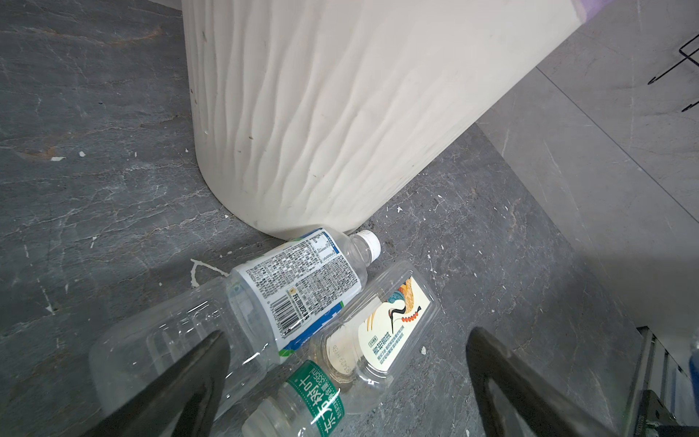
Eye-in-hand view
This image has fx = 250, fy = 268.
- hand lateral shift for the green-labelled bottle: left: 2.0 cm
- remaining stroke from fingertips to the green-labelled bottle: 2.2 cm
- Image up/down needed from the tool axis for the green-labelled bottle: down
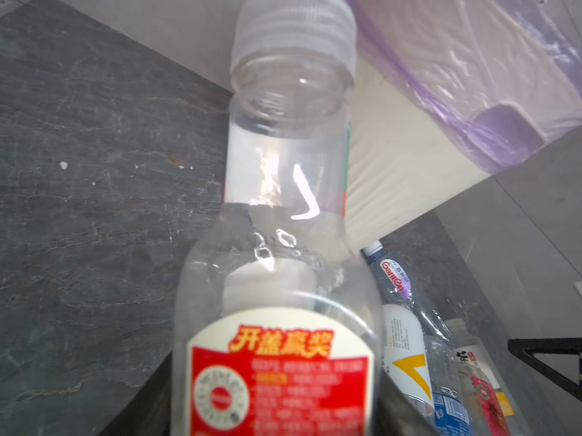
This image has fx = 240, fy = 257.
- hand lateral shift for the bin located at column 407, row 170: right: 13.0 cm
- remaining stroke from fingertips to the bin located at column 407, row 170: 15.2 cm
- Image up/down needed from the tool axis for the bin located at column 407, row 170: up
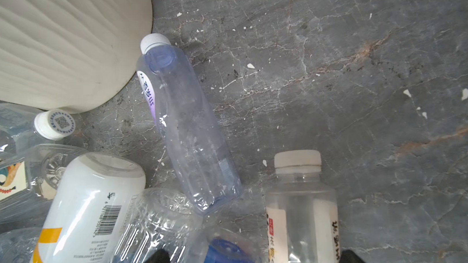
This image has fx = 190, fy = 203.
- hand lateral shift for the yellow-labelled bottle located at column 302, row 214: right: 3.6 cm
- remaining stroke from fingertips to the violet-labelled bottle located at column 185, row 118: 10.9 cm
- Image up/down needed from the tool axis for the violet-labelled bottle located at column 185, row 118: up
